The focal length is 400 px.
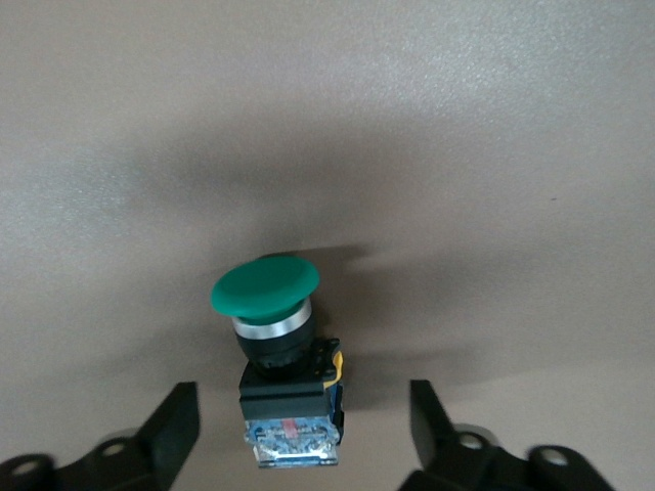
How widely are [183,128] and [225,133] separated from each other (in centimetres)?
1.6

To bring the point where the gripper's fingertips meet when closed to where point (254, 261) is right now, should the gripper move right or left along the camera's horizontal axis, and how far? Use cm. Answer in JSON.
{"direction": "left", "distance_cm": 1.9}

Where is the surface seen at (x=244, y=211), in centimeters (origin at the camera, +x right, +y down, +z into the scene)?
(-3.3, -1.4, 15.1)

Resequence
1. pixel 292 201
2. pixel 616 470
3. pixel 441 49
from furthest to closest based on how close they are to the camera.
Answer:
pixel 616 470 > pixel 292 201 > pixel 441 49

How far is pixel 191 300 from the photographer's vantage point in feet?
0.545

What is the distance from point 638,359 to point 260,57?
0.596 ft

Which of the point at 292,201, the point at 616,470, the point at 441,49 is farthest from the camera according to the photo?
the point at 616,470

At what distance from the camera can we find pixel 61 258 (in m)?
0.166

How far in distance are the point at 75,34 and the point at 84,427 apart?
0.178 metres

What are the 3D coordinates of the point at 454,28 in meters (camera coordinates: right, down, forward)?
(0.040, -0.070, 0.125)

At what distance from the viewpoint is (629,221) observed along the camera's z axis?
0.138 m

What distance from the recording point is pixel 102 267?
0.166 meters

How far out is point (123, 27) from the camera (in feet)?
0.441

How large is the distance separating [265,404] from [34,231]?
120 millimetres

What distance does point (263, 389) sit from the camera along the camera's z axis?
14.4cm

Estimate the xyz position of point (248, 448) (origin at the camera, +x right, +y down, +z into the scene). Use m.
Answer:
(-0.039, 0.097, 0.189)

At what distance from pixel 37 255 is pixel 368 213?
0.141 m

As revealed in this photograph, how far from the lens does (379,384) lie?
0.558 ft

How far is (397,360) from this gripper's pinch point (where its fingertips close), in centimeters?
4.1

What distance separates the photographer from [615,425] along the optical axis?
0.164 meters

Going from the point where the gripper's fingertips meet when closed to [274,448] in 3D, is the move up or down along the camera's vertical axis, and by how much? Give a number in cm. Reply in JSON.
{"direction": "down", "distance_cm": 1.9}

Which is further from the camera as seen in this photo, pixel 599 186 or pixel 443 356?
pixel 443 356

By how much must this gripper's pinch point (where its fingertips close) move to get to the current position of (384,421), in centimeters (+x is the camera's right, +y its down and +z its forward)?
(3.5, 1.8, 1.2)

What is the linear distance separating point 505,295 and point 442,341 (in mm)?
30

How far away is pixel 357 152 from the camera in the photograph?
14.0 cm
